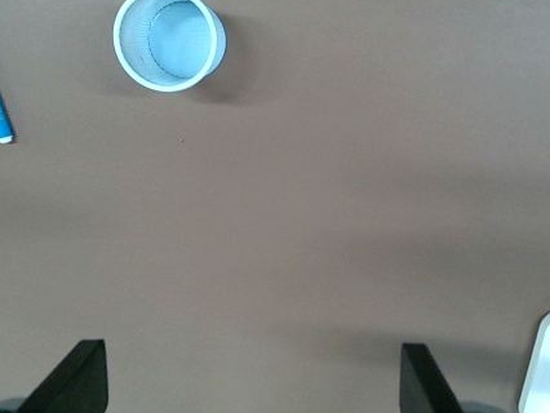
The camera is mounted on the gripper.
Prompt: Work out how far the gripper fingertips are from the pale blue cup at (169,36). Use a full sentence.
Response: Distance from the claw tips to the pale blue cup at (169,36) is estimated at 16.7 in.

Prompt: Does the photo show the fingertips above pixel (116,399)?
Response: Yes.

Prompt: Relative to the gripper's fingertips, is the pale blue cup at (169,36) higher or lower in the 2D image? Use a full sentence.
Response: In the 2D image, the pale blue cup at (169,36) appears higher than the gripper's fingertips.

